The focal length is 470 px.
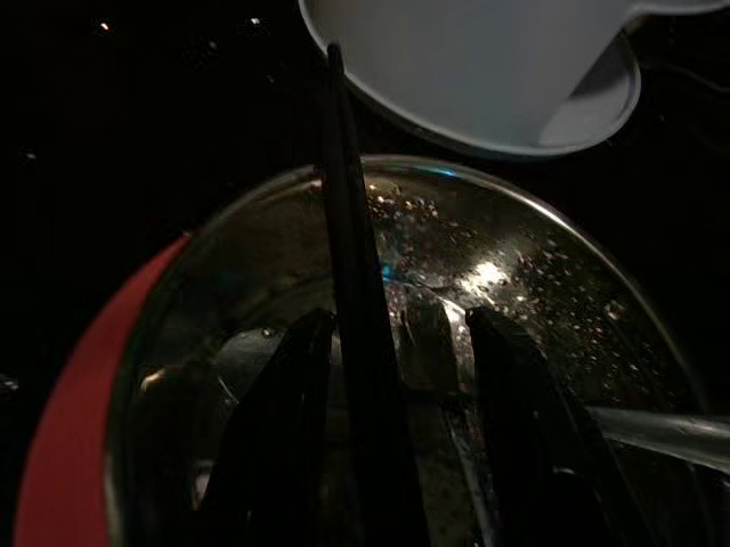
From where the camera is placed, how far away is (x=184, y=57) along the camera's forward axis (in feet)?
0.87

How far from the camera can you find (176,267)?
11.7 cm

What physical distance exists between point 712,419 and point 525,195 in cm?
8.1

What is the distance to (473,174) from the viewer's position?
0.15 metres

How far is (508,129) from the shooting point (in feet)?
0.82

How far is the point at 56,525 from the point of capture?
122 millimetres

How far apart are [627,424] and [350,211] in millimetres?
87

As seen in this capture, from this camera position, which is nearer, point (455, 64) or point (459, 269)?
point (459, 269)

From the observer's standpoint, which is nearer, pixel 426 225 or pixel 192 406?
pixel 192 406

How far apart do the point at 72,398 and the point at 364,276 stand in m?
0.11

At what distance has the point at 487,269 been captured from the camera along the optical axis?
6.73 inches

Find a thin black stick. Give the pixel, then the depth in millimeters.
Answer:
(348, 274), 90 millimeters

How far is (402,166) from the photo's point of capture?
0.483 feet

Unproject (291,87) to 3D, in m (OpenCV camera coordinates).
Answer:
(-0.045, -0.109, 0.271)

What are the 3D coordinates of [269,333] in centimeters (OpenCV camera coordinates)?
(-3.2, 2.0, 15.0)

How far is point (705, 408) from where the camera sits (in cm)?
13.2

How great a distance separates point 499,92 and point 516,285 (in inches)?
4.46

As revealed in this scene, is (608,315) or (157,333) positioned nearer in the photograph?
(157,333)
